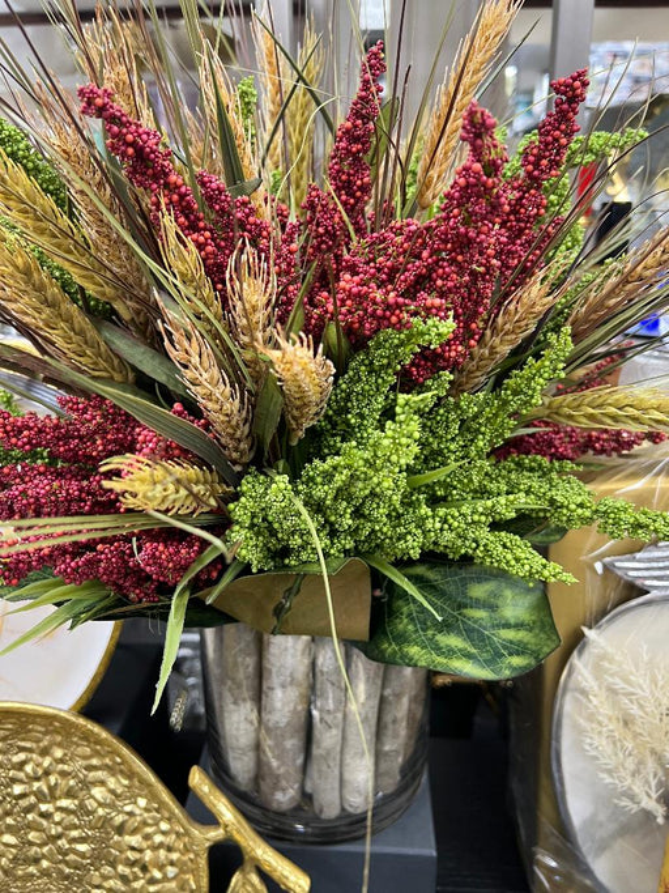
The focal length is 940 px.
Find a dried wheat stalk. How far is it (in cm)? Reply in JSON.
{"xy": [102, 225], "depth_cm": 54.6}
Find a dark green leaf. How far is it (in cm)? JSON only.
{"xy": [161, 422], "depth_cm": 52.1}
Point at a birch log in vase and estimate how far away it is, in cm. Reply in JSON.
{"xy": [284, 719], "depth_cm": 69.4}
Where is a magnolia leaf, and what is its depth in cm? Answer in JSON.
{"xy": [468, 623], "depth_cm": 60.8}
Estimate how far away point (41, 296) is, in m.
0.525
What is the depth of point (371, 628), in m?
0.641
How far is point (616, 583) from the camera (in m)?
0.764
